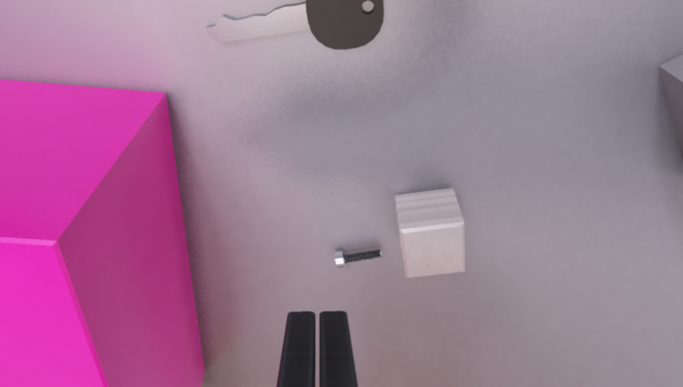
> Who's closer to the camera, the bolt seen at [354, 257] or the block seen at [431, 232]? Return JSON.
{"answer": "block"}
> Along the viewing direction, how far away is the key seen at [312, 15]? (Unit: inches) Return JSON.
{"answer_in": 5.8}
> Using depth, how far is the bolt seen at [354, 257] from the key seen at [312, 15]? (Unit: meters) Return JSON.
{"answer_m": 0.102}
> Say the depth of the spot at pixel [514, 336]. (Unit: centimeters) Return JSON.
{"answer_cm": 24.4}
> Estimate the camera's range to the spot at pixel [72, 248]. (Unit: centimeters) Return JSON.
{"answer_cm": 10.8}
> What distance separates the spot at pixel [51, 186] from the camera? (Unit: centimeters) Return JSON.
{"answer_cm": 11.7}
